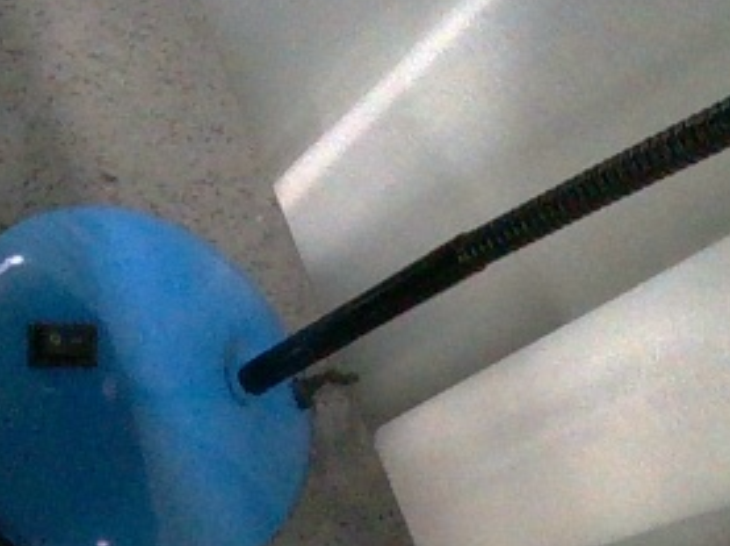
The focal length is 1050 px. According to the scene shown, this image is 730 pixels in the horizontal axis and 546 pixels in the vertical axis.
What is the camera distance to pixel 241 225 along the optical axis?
431 mm

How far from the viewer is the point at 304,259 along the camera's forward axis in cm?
44.5

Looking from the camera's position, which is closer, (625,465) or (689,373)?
(689,373)

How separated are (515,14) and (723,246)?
96 millimetres

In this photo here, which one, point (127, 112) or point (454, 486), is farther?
point (127, 112)

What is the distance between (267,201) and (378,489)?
129mm

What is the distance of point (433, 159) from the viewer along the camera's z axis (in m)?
0.389

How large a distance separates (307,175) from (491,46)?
11.1 centimetres

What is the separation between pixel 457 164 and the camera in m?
0.385

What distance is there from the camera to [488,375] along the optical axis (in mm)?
387

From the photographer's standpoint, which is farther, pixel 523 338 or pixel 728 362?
pixel 523 338

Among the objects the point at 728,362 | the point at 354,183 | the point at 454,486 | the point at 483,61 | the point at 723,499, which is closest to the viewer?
the point at 728,362

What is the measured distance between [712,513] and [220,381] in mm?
163

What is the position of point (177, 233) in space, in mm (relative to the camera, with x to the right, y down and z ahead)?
(-69, -14, 387)

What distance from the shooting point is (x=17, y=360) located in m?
0.319

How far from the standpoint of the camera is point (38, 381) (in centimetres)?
31.8

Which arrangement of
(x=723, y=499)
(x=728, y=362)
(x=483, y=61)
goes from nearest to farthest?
(x=728, y=362) < (x=723, y=499) < (x=483, y=61)

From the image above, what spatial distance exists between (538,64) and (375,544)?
0.600 ft

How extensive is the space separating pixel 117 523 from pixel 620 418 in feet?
0.523

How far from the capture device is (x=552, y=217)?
0.260m

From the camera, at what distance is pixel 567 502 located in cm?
35.2

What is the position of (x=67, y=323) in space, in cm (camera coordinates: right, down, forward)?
(-9.4, 1.6, 32.6)

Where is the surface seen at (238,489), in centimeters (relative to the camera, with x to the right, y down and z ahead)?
(-4.3, 7.4, 34.9)
